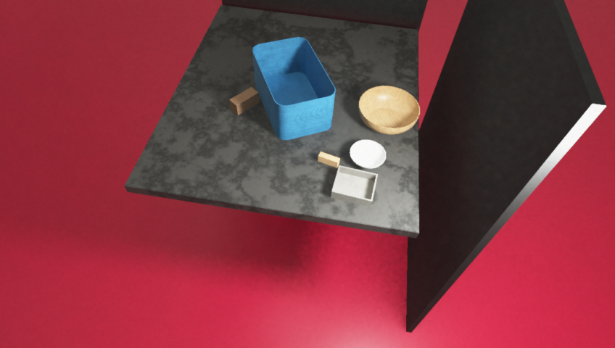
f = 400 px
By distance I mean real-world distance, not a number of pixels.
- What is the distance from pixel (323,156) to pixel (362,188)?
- 0.129 m
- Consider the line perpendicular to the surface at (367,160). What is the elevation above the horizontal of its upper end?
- 90 deg
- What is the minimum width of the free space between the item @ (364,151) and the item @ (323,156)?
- 0.029 m
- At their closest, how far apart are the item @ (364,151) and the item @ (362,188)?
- 0.011 m
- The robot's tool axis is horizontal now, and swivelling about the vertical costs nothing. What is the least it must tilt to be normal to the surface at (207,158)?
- 90 deg
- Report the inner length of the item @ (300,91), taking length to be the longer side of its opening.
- 0.263 m
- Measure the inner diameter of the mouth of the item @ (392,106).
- 0.167 m
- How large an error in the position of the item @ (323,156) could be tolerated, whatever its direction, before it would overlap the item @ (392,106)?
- 0.136 m
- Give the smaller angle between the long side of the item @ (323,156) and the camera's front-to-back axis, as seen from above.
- 70 deg
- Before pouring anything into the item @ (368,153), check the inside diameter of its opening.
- 0.091 m
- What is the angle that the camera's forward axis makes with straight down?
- 37 deg
